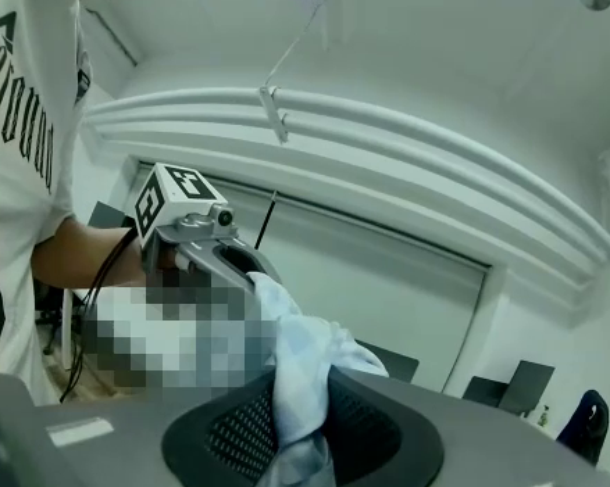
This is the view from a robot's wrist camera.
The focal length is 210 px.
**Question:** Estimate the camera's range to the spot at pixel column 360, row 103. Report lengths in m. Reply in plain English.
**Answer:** I'd say 0.844 metres.

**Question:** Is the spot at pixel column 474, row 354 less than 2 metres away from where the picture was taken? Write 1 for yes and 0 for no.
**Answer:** 1

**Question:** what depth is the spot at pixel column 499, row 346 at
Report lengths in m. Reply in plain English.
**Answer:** It's 0.994 metres away.

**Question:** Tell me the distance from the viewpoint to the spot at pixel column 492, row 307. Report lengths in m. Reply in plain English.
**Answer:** 1.094 metres.

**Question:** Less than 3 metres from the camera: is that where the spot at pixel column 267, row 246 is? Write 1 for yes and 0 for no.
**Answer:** 1

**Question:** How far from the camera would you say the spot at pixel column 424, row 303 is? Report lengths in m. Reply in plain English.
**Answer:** The spot at pixel column 424, row 303 sits about 1.322 metres away.

